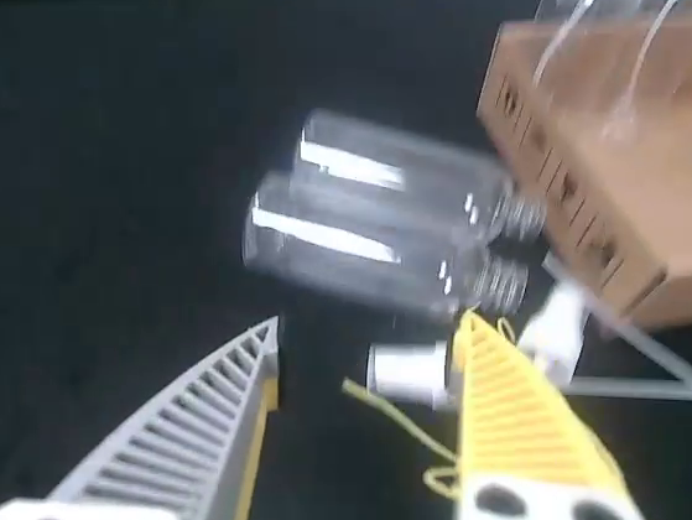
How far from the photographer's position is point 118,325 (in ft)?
0.755

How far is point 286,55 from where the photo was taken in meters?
0.327

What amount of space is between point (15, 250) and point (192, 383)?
18.6 centimetres

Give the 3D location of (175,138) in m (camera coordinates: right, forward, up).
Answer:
(-0.088, 0.286, 0.063)

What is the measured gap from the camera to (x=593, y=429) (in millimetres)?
219

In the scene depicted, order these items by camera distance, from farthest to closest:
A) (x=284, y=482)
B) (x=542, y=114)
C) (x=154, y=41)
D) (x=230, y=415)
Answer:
(x=154, y=41) → (x=542, y=114) → (x=284, y=482) → (x=230, y=415)

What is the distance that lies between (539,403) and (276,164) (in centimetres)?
20.8

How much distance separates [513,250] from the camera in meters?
0.261

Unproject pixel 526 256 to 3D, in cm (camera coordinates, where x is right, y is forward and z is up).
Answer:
(8.3, 26.0, 0.2)

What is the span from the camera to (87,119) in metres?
0.289

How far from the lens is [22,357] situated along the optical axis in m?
0.221

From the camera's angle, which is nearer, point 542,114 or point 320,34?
point 542,114

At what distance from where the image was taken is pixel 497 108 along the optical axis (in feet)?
0.972

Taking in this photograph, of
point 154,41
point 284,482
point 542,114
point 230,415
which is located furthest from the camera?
point 154,41

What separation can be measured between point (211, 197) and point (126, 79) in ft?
0.322

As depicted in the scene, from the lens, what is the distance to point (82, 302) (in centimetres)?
23.5

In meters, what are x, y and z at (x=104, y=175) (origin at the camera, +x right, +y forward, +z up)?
(-0.117, 0.270, 0.041)

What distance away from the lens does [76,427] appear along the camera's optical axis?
0.209 meters

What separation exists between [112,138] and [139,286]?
9.1 cm

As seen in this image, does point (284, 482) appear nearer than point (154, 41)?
Yes

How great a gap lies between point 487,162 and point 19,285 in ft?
0.744

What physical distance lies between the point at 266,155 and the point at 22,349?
0.456 ft

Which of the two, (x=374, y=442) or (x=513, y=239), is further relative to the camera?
(x=513, y=239)
